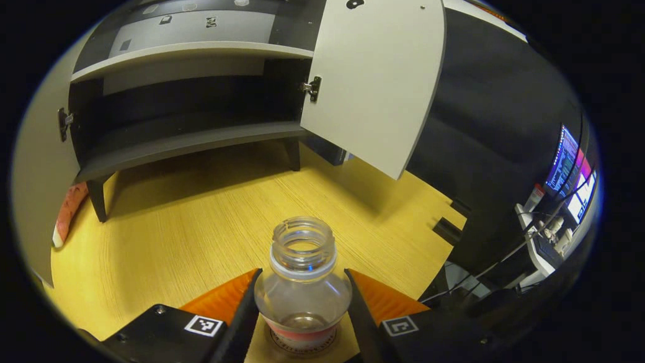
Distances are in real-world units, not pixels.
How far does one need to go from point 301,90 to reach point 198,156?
29.4cm

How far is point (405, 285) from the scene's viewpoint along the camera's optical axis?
0.765 ft

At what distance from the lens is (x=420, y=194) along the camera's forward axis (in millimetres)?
456

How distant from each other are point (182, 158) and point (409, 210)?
0.537 metres

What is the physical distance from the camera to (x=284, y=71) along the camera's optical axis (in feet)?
1.308

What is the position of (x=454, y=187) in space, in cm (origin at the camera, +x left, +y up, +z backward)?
(-70.4, -2.7, -88.3)

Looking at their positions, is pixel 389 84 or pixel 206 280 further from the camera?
pixel 389 84

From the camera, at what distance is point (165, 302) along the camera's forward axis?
0.134 metres

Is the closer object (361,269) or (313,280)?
(313,280)

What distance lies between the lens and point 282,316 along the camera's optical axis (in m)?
0.085

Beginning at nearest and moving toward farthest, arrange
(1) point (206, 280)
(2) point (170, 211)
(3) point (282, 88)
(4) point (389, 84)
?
(1) point (206, 280)
(4) point (389, 84)
(2) point (170, 211)
(3) point (282, 88)

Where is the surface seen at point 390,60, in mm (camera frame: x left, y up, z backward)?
(-94, 182, -206)

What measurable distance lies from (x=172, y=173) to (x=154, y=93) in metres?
0.260

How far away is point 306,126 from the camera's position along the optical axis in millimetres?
359

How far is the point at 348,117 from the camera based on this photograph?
0.285 meters

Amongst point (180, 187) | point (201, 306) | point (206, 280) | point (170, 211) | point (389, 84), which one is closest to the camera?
point (201, 306)

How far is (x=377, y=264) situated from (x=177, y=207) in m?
0.338

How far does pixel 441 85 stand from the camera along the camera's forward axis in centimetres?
78.3

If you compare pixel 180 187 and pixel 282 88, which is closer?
pixel 180 187

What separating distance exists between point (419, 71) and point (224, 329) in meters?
0.305

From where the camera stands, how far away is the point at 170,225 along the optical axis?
233 mm

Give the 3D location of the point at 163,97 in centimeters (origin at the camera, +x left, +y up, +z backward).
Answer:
(39.6, 25.5, -34.2)

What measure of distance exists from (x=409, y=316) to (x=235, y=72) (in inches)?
24.60
